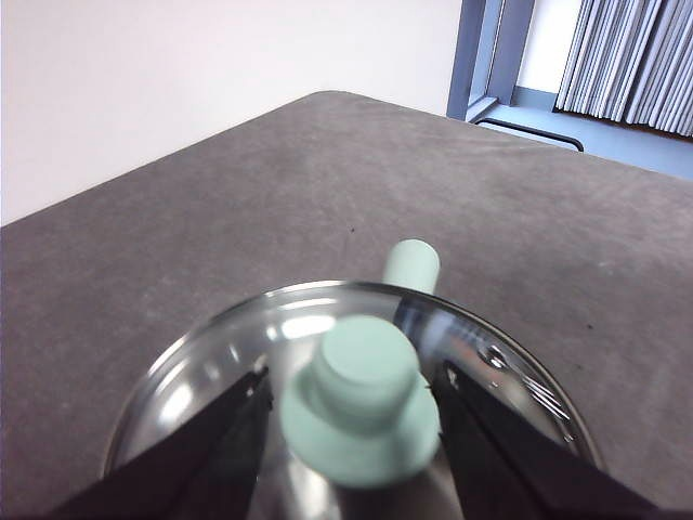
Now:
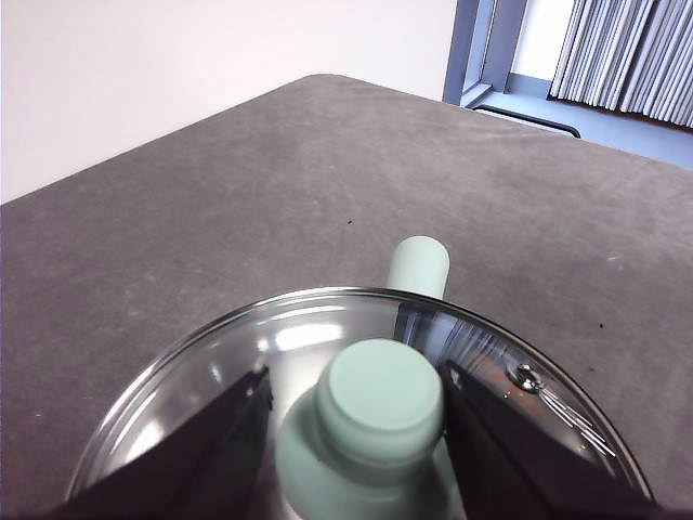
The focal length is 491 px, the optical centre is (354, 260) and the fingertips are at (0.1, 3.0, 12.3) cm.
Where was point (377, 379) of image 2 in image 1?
[360, 347]
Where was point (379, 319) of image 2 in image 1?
[370, 308]
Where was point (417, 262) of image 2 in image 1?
[409, 262]
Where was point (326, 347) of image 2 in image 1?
[324, 333]
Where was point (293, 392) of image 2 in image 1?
[296, 371]
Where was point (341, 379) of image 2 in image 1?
[333, 347]
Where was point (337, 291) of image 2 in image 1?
[335, 286]
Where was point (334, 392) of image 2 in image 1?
[327, 358]
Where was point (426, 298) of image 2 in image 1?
[411, 291]
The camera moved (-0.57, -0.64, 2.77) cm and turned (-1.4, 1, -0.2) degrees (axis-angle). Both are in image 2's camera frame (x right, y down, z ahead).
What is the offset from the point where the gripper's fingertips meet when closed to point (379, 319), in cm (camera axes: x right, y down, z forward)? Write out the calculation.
Same point in image 1: (370, 308)
Lens distortion: small
With the camera's turn undone = (370, 308) rotated by (1.4, -1, 0.2) degrees = (361, 296)
Shift in y = 296 - 319 = -23 px
Pixels from centre = 296 - 260 = 36 px
Depth = (focal length * move down - pixels from centre * move ahead) / shift = (491 * (-0.64) - 36 * 2.77) / (-23) = (-314.24 - 99.72) / (-23) = -413.96 / (-23) = 18.0 cm
Right of the camera = (x - centre x) * depth / focal length = (379 - 354) * 18.0 / 491 = 0.9 cm
Down from the camera = (y - centre y) * depth / focal length = (319 - 260) * 18.0 / 491 = 2.2 cm
From the fingertips = (right, down, depth) - fingertips = (0.9, 2.2, 18.0) - (0.1, 3.0, 12.3) = (0.8, -0.8, 5.7) cm
Between the fingers? no
